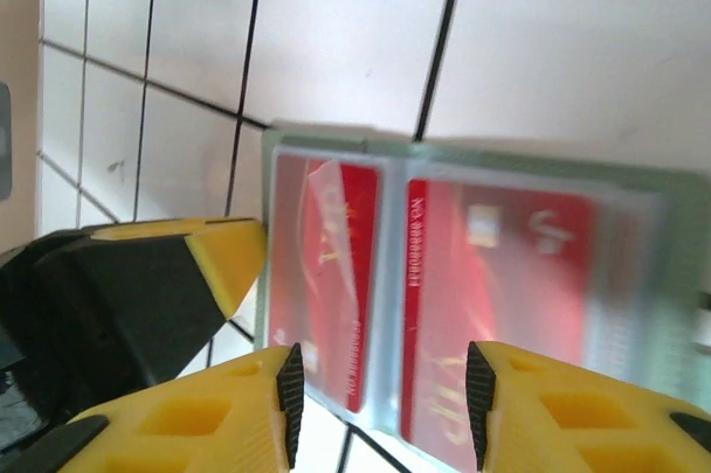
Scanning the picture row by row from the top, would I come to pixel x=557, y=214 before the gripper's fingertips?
yes
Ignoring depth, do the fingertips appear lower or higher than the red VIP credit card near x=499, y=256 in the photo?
lower
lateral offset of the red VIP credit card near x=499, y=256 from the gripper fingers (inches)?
right: 1.2 inches
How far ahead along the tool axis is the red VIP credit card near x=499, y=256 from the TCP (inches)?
1.4 inches
